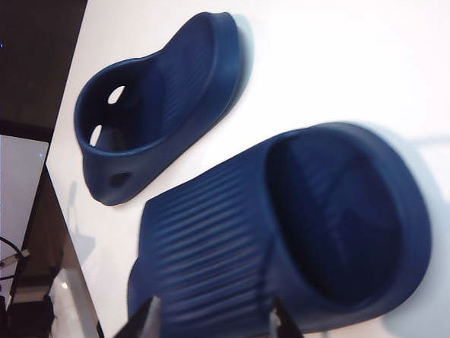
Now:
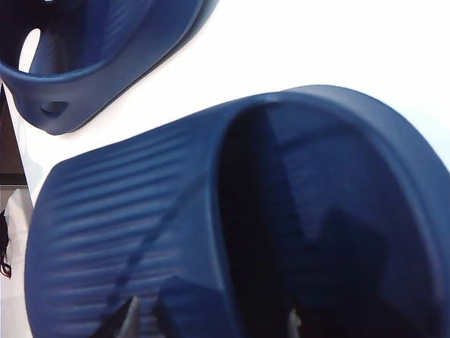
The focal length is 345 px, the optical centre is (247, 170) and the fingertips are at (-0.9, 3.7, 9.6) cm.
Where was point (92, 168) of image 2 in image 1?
[178, 199]
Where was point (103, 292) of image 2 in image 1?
[205, 273]
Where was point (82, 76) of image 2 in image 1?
[149, 149]
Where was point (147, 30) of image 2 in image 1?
[202, 107]
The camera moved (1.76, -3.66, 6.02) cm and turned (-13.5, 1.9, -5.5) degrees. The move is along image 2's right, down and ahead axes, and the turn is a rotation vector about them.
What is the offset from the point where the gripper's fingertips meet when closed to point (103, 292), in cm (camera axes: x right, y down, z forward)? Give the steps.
Match in image 1: (205, 273)
Lens distortion: small
Corrected for the turn = (205, 273) rotated by (13.5, -1.9, 5.5) degrees = (190, 184)
Shift in y = 184 - 292 = -108 px
Pixels from centre = 184 - 170 = 14 px
Depth = (focal length · move down - pixels from centre · move ahead) / shift = (345 · (-3.66) - 14 · 6.02) / (-108) = (-1262.7 - 84.28) / (-108) = -1346.98 / (-108) = 12.5 cm
Right of the camera = (x - centre x) · depth / focal length = (103 - 247) · 12.5 / 345 = -5.2 cm
Down from the camera = (y - centre y) · depth / focal length = (292 - 170) · 12.5 / 345 = 4.4 cm
From the fingertips = (right, down, depth) - fingertips = (-5.2, 4.4, 12.5) - (-0.9, 3.7, 9.6) = (-4.3, 0.7, 2.9) cm
If I closed now, would that point be between the fingertips? no
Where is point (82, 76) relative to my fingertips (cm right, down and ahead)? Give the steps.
Match in image 1: (149, 149)
Lens distortion: small
Corrected for the turn = (149, 149) rotated by (13.5, -1.9, 5.5) degrees = (138, 53)
Shift in x = 138 - 82 = 56 px
Pixels from centre = 138 - 247 = -109 px
Depth = (focal length · move right - pixels from centre · move ahead) / shift = (345 · 1.76 - (-109) · 6.02) / 56 = (607.2 - (-656.18)) / 56 = 1263.38 / 56 = 22.6 cm
Right of the camera = (x - centre x) · depth / focal length = (82 - 247) · 22.6 / 345 = -10.8 cm
Down from the camera = (y - centre y) · depth / focal length = (76 - 170) · 22.6 / 345 = -6.2 cm
From the fingertips = (right, down, depth) - fingertips = (-10.8, -6.2, 22.6) - (-0.9, 3.7, 9.6) = (-9.9, -9.9, 13.0) cm
If I closed now, would that point be between the fingertips? no
